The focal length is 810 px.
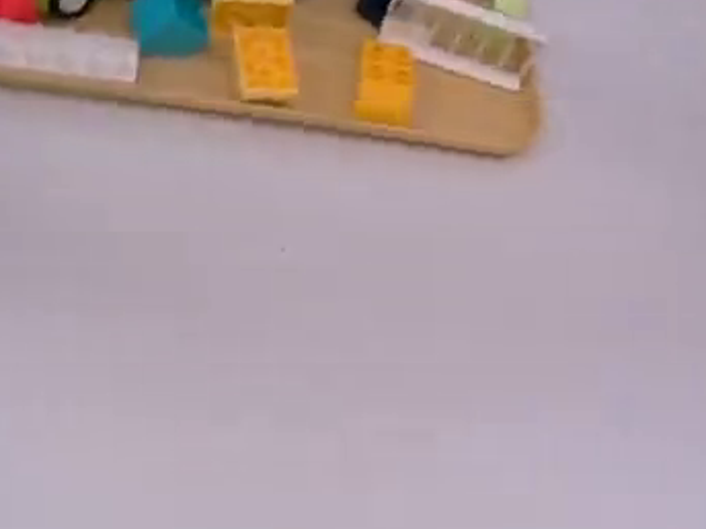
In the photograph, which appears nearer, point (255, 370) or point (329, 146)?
point (255, 370)

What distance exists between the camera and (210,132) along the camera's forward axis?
1.478 ft

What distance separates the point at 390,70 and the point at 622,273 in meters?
0.18

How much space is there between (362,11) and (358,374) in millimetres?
250

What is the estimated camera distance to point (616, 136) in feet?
1.78

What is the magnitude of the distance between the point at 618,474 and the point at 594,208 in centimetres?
16.6

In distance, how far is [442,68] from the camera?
52.3 centimetres

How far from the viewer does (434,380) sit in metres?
0.41

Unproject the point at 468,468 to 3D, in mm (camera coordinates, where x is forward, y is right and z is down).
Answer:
(390, 55, 98)

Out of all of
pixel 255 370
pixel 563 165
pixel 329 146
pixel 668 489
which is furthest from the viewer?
pixel 563 165

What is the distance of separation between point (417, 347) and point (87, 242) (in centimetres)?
17.5

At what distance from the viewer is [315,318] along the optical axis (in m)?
0.41

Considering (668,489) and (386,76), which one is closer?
(668,489)

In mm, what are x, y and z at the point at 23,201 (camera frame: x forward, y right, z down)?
(395, -166, -32)

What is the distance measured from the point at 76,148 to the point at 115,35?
82 millimetres

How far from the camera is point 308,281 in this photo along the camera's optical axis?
0.42m

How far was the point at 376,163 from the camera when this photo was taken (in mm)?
473

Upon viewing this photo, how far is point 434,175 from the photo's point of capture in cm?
48.0

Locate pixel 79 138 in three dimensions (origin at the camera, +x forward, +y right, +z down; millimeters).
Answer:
(424, -147, -68)

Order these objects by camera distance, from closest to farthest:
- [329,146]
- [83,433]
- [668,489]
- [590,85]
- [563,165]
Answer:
[83,433], [668,489], [329,146], [563,165], [590,85]

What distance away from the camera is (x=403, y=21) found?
1.671 feet

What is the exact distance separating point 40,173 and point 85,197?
0.090 ft
